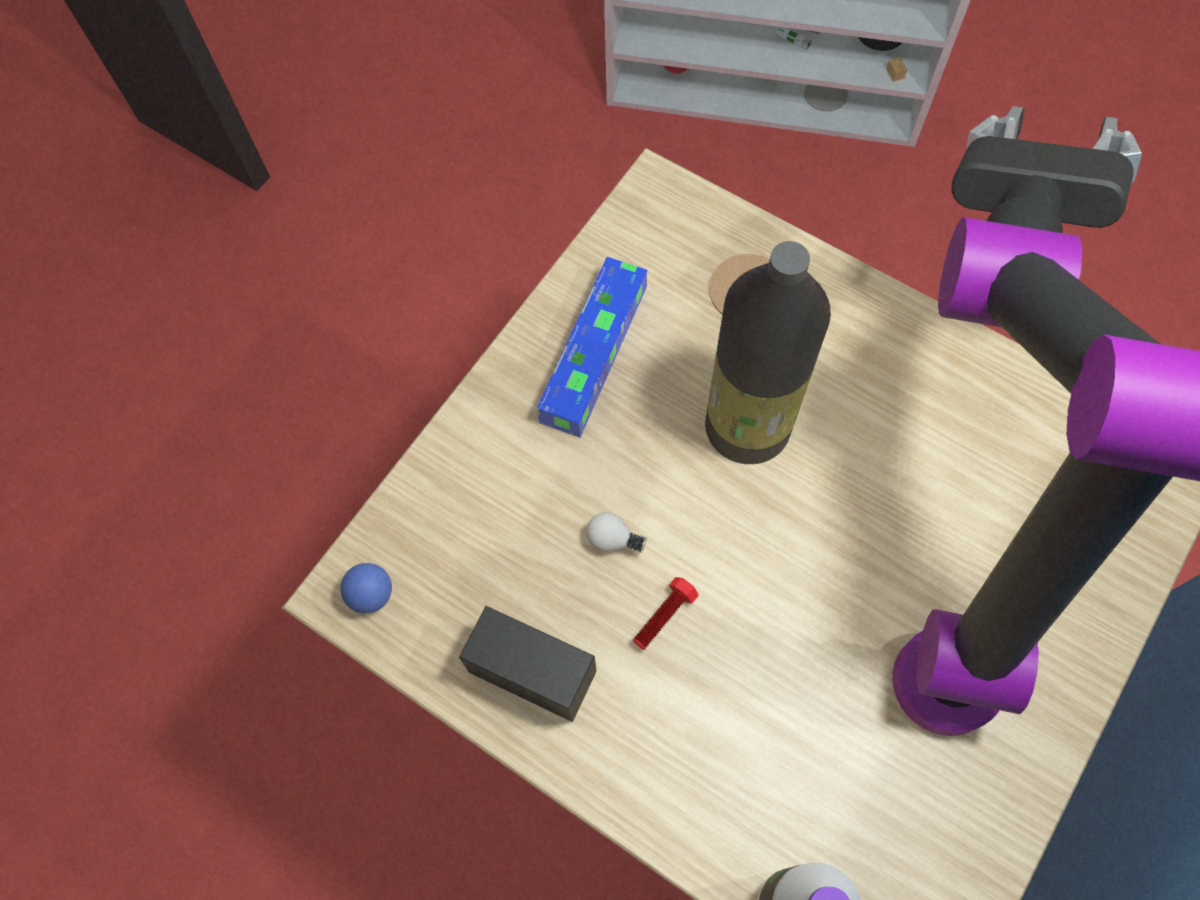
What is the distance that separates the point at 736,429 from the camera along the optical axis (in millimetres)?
1031

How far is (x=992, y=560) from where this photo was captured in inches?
41.53

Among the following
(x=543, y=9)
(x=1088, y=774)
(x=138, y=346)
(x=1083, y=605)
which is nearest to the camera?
(x=1083, y=605)

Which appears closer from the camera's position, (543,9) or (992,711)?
(992,711)

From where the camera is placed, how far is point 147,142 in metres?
2.36

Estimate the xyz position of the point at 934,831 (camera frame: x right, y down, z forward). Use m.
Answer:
(0.294, 0.336, 0.961)

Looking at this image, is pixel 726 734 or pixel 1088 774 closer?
pixel 726 734

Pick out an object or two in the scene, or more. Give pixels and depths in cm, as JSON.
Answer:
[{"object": "ball", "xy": [366, 588], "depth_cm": 101.0}, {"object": "bolt", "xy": [666, 611], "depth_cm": 102.4}]

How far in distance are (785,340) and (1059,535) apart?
0.26 meters

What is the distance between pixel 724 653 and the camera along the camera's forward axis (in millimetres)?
1026

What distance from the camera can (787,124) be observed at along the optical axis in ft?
7.61

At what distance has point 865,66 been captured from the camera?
7.203ft

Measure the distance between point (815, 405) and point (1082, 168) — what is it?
13.83 inches

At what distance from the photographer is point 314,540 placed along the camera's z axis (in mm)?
2001

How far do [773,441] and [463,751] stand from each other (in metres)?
1.03

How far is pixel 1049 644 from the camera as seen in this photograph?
1022mm

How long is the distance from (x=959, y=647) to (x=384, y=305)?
5.119ft

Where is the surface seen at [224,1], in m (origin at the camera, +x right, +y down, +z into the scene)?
(-0.862, -1.030, 2.510)
